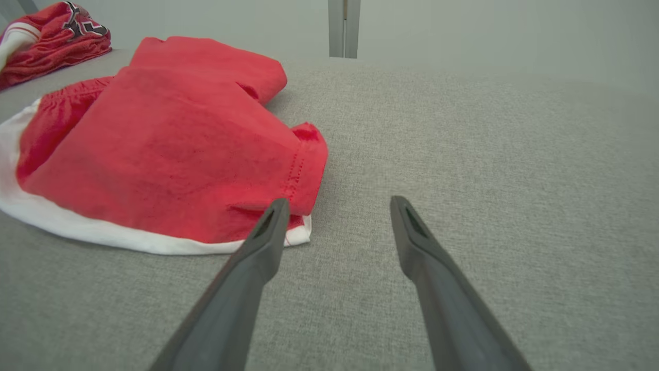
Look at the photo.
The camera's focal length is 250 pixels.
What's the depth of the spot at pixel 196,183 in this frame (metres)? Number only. 0.150
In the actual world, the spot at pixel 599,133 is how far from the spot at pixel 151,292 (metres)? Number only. 0.392
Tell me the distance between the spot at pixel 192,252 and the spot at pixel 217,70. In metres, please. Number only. 0.150
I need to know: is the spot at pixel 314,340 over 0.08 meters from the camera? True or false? true
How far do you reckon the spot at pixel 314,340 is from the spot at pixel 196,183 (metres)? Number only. 0.108
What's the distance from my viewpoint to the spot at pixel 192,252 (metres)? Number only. 0.152
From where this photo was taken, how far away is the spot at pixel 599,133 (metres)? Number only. 0.239
